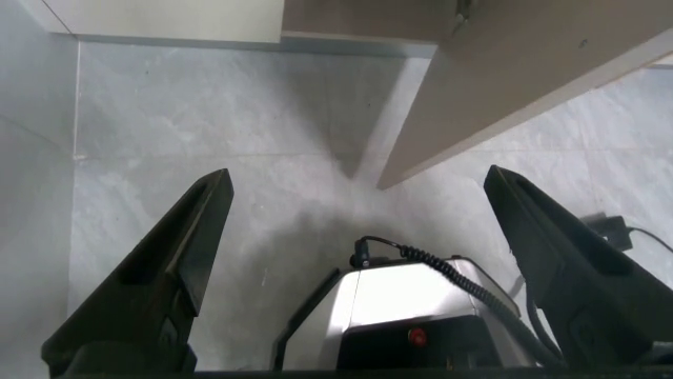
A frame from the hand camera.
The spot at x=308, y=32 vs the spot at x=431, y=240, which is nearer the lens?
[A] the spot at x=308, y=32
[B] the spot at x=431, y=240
[A] the spot at x=308, y=32
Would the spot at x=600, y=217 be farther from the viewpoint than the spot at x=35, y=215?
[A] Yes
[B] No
[A] Yes
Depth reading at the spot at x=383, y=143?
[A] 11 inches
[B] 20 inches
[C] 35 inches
[C] 35 inches
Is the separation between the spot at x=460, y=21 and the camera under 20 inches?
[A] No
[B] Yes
[A] No
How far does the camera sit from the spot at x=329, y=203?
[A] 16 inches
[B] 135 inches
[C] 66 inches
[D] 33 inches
[D] 33 inches
